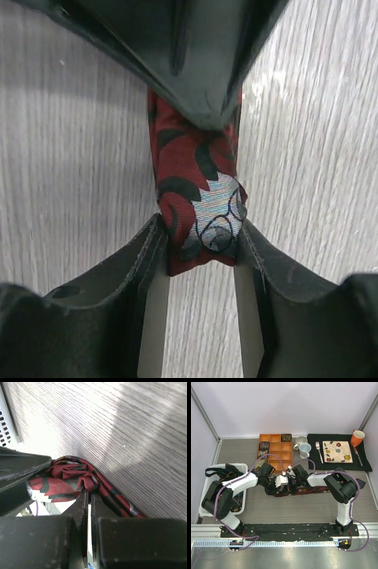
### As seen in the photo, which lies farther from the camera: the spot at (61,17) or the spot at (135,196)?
The spot at (135,196)

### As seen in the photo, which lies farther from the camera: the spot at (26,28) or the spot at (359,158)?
The spot at (359,158)

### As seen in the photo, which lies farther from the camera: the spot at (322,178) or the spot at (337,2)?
The spot at (322,178)

